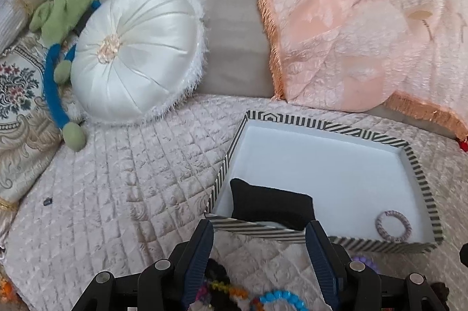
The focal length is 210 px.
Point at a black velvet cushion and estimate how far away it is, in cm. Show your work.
Position in the image: (272, 205)
Opposite edges: (233, 198), (314, 216)
Apparent span = sqrt((314 - 233)**2 + (216 - 198)**2) = 83 px
Actual span ~ 10.2 cm
Distance = focal length * actual span / apparent span = 210 * 10.2 / 83 = 25.8 cm
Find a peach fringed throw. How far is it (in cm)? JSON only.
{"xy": [382, 36], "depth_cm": 35.2}
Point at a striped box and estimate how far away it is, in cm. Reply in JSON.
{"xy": [426, 192], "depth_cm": 27.0}
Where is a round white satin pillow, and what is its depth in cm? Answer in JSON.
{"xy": [134, 60], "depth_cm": 33.5}
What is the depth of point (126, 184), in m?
0.298
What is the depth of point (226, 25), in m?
0.418
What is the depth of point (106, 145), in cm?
36.8
